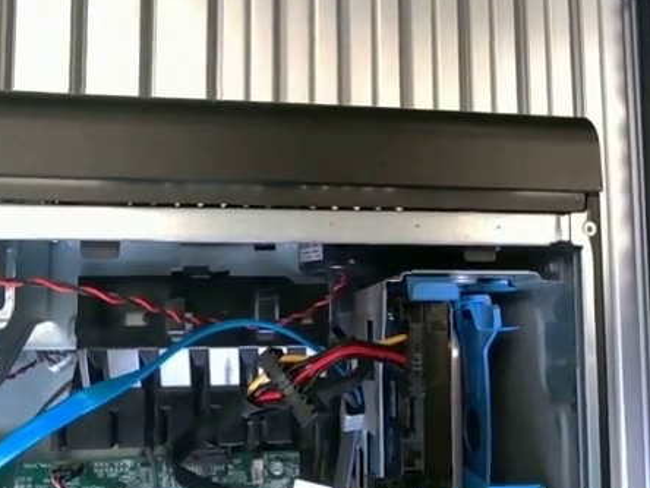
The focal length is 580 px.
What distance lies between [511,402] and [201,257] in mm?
142

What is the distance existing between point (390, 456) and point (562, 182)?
114 millimetres

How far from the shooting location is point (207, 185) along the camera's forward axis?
7.22 inches

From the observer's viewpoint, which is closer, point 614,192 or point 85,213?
point 85,213

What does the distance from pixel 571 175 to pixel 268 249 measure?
108mm

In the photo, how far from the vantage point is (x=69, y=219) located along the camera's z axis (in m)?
0.178

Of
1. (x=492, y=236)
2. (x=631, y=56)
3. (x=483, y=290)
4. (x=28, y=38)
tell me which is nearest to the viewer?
(x=492, y=236)

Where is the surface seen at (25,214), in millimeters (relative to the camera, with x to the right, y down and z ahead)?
(-89, -8, 177)

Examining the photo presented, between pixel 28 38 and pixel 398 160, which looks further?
pixel 28 38

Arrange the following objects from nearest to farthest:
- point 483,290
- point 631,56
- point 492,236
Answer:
point 492,236 < point 483,290 < point 631,56

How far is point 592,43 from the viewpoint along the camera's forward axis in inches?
15.57

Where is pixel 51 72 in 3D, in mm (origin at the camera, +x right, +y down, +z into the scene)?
(-161, -101, 358)

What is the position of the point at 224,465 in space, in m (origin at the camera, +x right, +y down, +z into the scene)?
(-0.055, 0.122, 0.314)

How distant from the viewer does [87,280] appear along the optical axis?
242mm

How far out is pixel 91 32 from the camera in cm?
36.4

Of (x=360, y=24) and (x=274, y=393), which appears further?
(x=360, y=24)

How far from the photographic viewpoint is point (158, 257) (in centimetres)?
22.6

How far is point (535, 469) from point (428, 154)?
0.136 meters

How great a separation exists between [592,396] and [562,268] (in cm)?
4.6

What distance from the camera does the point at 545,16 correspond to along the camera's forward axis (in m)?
0.395

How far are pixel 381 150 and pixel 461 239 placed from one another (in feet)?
0.129

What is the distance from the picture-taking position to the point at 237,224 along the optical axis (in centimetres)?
18.3

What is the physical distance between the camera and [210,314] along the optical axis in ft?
0.790
